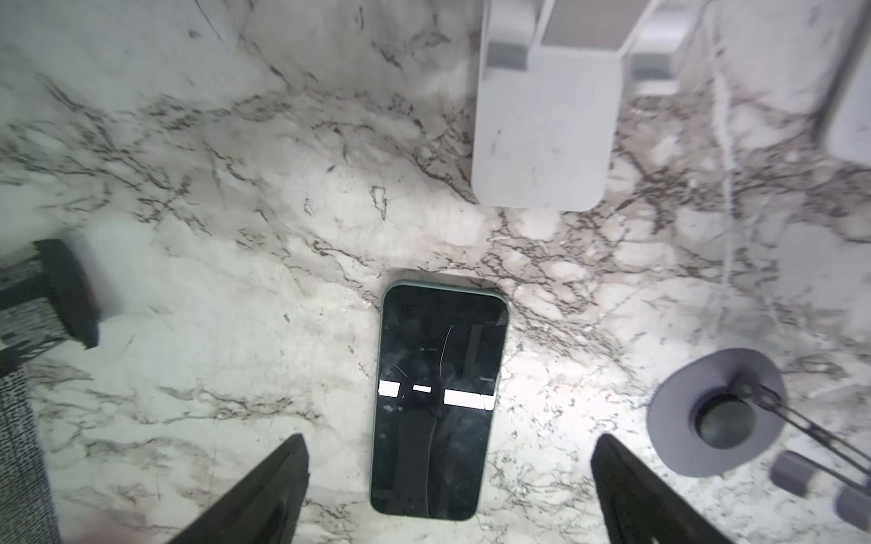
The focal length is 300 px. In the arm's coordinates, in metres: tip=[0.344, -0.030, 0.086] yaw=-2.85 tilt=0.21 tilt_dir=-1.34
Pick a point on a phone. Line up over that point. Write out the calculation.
Phone: at (442, 325)
Where the gripper would land: (443, 337)
Offset right in the image ≈ 0.000 m
Offset up in the image ≈ 0.007 m
Image right, in the arm's axes = (cos(yaw), sin(yaw)) = (cos(-2.85), sin(-2.85)) = (-0.958, -0.287)
Image up, in the arm's axes = (-sin(yaw), cos(yaw)) = (0.287, -0.958)
Move = offset right * image right + offset up * image up = 0.000 * (-0.958, -0.287) + 0.007 * (0.287, -0.958) = (0.002, -0.007) m
Target = tip + move = (0.344, -0.030) + (0.002, -0.007) = (0.346, -0.037) m
Distance to move = sqrt(0.002^2 + (-0.007)^2) = 0.007 m
Lined up before the move (within 0.02 m)? 0.007 < 0.02, so yes
